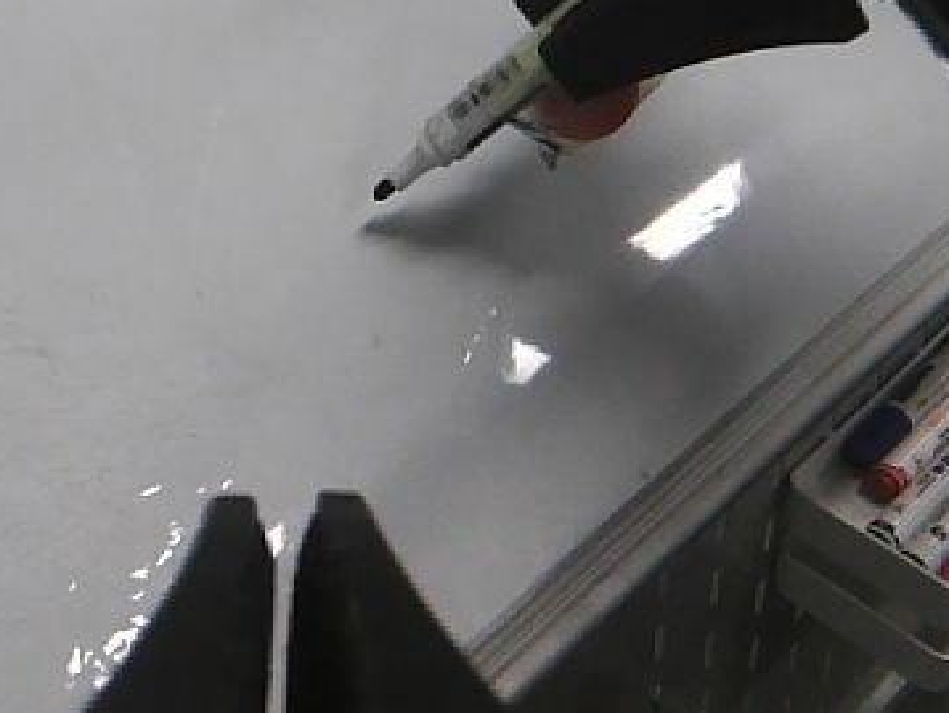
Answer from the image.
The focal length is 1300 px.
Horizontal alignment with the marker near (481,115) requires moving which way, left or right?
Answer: right
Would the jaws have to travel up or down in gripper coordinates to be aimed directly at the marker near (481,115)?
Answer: down
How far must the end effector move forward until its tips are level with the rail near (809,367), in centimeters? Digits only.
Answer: 27.5
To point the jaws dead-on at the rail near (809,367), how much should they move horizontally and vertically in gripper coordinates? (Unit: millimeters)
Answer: right 172, down 119
